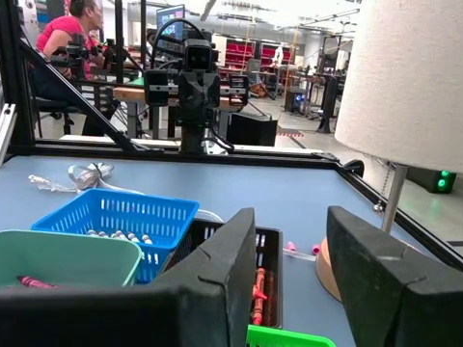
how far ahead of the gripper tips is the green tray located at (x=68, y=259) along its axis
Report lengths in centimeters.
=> 17.0 centimeters.
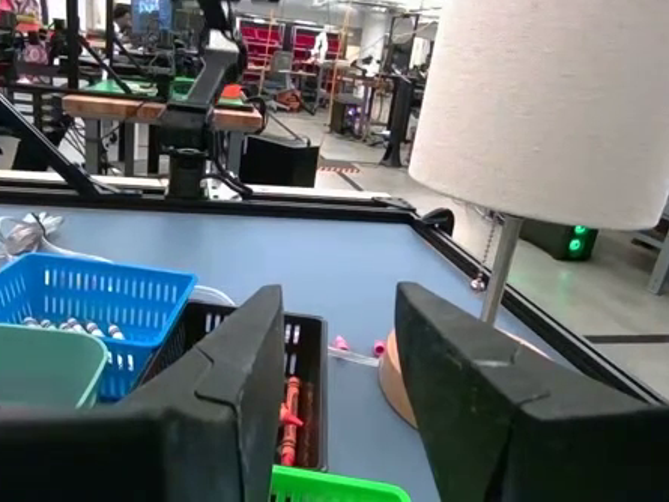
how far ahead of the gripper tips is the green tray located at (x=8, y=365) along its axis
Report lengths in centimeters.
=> 17.1 centimeters.
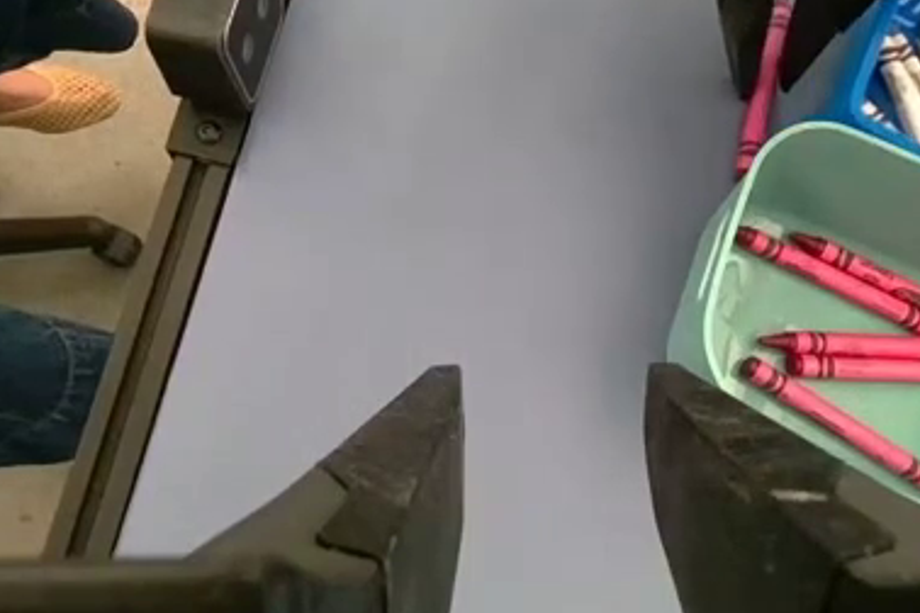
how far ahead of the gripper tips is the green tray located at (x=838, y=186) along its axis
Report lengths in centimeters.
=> 17.7 centimeters.
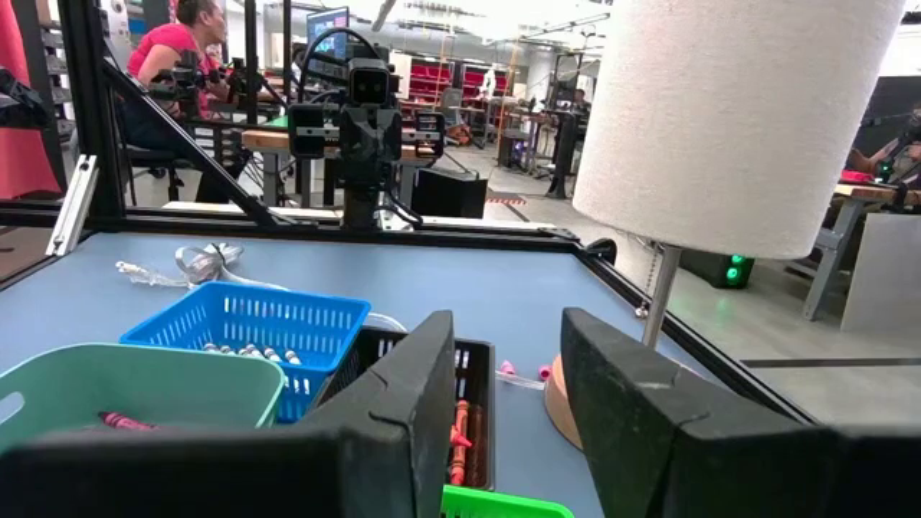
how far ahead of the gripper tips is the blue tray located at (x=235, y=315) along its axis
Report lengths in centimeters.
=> 29.0 centimeters.
